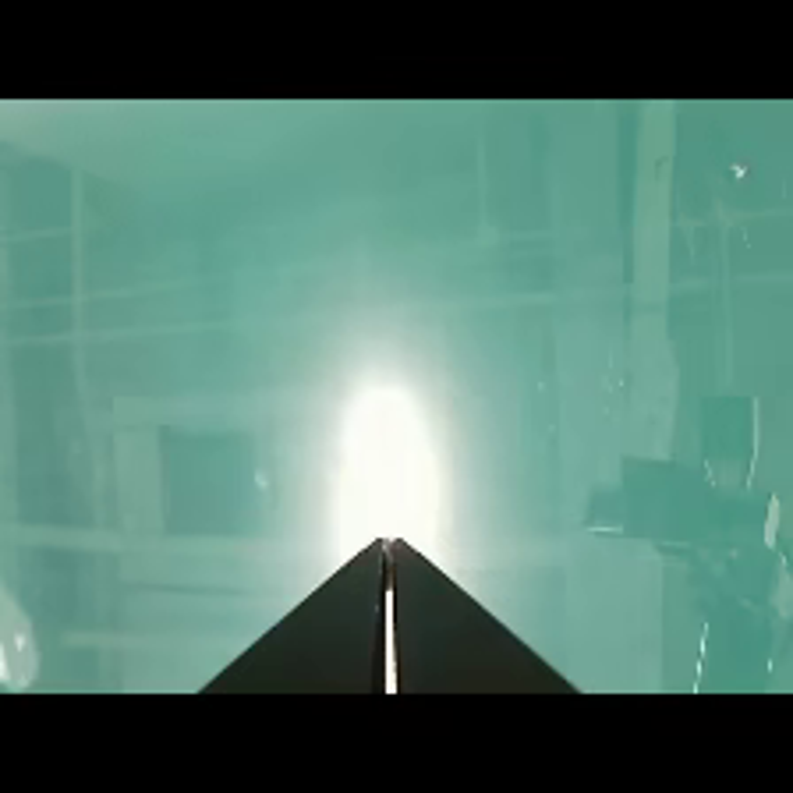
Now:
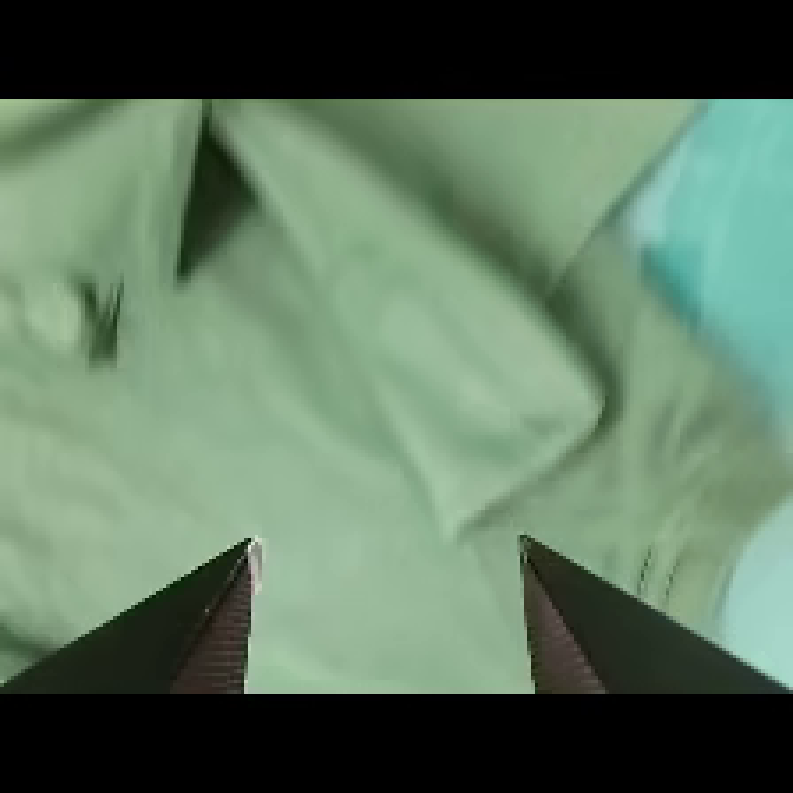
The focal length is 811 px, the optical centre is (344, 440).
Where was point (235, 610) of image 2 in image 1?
on the gripper
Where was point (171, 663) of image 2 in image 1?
on the gripper
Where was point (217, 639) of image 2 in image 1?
on the gripper
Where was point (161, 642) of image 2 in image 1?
on the gripper
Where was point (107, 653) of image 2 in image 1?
on the gripper
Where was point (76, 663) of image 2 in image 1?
on the gripper
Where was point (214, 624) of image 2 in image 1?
on the gripper
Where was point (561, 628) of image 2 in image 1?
on the gripper
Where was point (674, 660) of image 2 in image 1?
on the gripper
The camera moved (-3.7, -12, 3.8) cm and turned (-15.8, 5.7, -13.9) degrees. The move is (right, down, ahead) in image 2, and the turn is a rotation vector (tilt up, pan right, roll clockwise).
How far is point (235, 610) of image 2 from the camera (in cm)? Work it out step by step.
In image 1: it moves with the camera, so can't triangulate
Estimated depth: about 14.5 cm
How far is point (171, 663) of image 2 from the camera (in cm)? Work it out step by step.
In image 1: it moves with the camera, so can't triangulate
Estimated depth: about 11.4 cm
